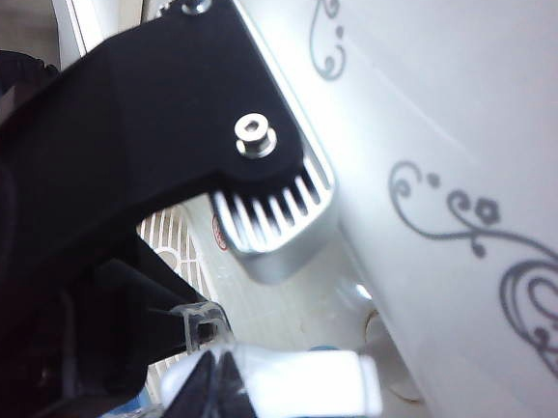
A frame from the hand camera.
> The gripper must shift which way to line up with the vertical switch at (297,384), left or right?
Going by the photo, right.
